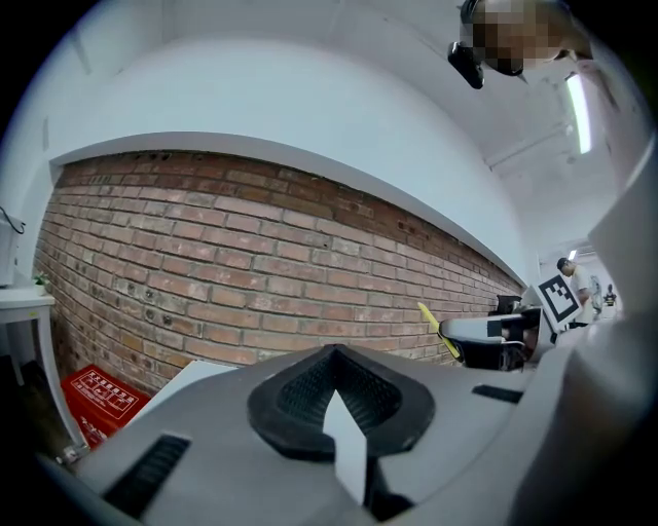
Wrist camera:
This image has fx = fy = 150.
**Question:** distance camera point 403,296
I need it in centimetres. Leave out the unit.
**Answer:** 62.0

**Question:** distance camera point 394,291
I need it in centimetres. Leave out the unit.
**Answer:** 60.7

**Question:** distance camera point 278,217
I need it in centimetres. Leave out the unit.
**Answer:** 49.6

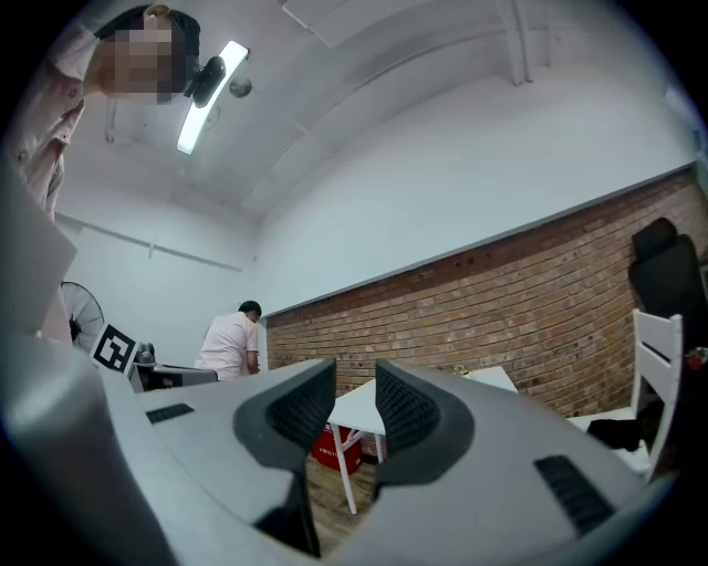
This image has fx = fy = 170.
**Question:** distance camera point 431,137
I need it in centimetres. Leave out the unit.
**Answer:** 102.4

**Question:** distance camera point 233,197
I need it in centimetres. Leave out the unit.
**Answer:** 209.4

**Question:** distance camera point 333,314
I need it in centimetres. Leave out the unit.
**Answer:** 143.1

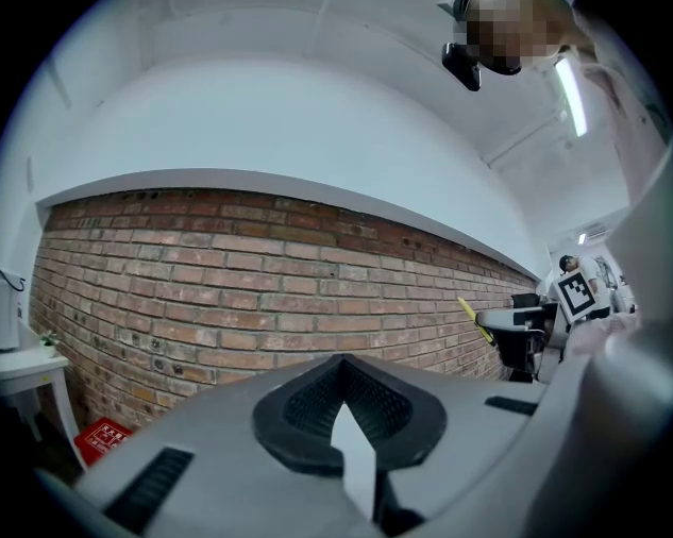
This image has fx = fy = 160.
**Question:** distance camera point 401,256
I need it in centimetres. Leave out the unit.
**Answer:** 65.2

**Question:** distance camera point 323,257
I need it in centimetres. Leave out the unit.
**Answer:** 54.3

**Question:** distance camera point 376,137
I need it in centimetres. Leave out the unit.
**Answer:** 60.5

